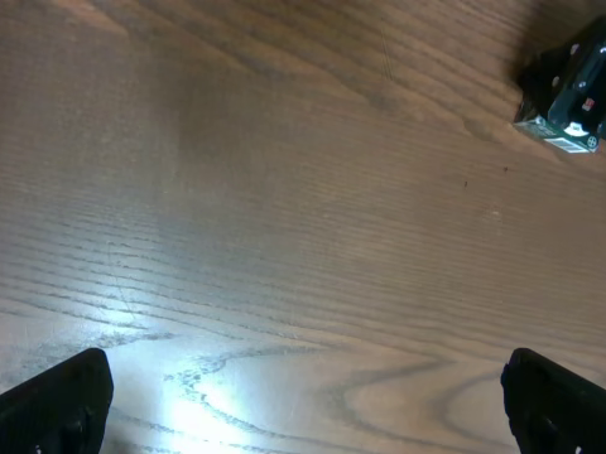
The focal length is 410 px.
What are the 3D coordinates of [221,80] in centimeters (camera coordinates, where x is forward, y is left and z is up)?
(26.4, 5.2, 9.5)

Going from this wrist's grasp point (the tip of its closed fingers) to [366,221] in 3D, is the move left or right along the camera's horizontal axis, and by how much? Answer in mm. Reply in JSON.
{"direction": "right", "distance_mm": 48}

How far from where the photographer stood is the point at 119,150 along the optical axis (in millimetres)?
254

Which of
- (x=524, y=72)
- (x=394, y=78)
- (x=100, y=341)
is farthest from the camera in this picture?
(x=524, y=72)

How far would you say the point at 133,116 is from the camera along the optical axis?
0.831 feet

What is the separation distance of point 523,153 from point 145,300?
309mm

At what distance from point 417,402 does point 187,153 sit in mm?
266

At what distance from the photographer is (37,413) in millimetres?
74

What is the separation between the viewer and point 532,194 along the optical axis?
1.113 ft

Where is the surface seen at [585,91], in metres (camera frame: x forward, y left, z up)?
(0.255, -0.178, 0.085)

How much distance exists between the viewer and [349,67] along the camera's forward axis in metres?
0.285

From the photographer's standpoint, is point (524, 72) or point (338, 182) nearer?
point (338, 182)

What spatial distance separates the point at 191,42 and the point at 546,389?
0.850ft

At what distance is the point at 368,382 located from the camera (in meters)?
0.321

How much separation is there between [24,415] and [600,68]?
320mm

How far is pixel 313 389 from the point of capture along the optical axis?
12.20 inches

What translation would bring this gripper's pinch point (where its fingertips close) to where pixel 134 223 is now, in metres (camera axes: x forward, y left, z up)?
(0.166, 0.107, 0.036)

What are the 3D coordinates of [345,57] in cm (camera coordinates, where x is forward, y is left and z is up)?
(28.3, -2.9, 11.7)

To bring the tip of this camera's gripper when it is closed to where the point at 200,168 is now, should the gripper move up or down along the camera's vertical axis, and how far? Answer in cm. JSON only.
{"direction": "up", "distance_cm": 7.2}

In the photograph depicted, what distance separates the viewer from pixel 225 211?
0.904 feet

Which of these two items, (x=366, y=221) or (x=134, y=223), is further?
(x=366, y=221)

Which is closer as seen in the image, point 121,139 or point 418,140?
point 121,139

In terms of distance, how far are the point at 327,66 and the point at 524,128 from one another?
0.168m

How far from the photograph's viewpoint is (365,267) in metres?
0.308

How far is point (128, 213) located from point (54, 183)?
0.045m

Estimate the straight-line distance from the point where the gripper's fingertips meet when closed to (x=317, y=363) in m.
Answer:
0.224

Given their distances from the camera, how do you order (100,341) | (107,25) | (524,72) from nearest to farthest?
(107,25)
(100,341)
(524,72)
